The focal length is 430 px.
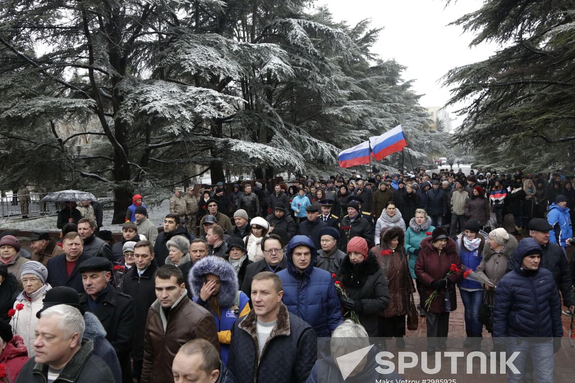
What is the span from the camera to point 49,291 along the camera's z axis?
122 inches

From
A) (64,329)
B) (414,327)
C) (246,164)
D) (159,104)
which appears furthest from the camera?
(246,164)

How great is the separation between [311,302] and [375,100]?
3128 cm

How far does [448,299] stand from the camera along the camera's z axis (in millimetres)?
5546

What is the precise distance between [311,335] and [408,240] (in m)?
4.18

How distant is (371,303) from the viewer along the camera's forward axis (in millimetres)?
4412

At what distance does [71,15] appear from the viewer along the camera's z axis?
14.8 m

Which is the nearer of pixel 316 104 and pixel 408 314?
pixel 408 314

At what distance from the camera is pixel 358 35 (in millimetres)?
34631

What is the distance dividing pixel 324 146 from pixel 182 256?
15509mm

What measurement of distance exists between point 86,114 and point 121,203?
11.6ft

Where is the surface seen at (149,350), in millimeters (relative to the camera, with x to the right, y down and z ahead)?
(-1141, 1321, 3532)

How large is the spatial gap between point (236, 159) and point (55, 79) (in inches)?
256

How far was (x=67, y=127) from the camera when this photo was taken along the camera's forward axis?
28.8 m

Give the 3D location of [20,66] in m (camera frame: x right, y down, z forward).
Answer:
(-9.05, -4.23, 14.85)

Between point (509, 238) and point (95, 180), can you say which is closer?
point (509, 238)

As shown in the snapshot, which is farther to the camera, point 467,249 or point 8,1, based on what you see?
point 8,1

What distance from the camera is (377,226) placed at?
8.13 m

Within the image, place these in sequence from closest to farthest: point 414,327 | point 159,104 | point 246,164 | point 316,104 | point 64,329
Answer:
point 64,329 < point 414,327 < point 159,104 < point 246,164 < point 316,104

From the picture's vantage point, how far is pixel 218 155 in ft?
54.1

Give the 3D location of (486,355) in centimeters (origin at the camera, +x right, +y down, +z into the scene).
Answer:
(268, 222, 569)

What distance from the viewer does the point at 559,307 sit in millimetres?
4223

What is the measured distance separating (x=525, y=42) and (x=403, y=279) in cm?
1122
